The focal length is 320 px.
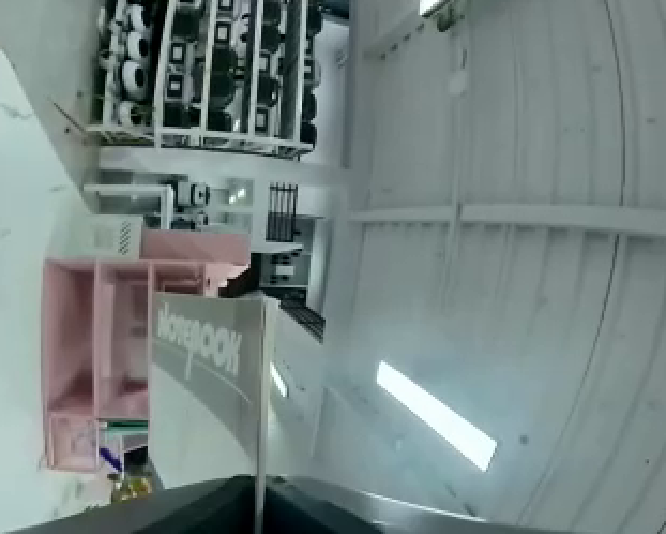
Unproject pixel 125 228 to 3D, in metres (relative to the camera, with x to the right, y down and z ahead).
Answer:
(-0.344, -0.075, 0.473)

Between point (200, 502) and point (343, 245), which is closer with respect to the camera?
point (200, 502)

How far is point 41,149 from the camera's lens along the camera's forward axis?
12.49 inches

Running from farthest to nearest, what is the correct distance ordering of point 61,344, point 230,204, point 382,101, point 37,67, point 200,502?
point 230,204
point 382,101
point 37,67
point 61,344
point 200,502

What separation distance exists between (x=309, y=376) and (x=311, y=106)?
358.2cm

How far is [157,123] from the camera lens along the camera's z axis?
244.7 centimetres

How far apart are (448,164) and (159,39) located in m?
2.82

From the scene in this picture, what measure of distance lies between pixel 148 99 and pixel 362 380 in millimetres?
3592

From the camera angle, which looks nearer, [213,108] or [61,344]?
[61,344]

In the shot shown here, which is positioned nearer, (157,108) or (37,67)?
(37,67)

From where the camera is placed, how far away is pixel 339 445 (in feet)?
11.82

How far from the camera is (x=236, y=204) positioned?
189.60 inches

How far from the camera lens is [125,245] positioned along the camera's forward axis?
467mm

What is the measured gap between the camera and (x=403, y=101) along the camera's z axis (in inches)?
128.29

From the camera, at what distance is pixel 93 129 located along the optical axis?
2.20m

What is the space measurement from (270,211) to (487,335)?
3.82m

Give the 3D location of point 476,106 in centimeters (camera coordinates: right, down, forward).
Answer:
(112.3, -122.8, 241.0)

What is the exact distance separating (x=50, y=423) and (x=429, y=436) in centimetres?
275.3

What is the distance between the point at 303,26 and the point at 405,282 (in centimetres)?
268.4

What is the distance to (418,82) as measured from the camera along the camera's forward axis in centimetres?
304.1

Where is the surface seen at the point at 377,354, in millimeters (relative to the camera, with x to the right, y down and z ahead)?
(486, 900, 3331)

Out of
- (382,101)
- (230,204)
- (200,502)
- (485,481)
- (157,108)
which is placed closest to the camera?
(200,502)

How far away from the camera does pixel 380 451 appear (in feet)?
8.68
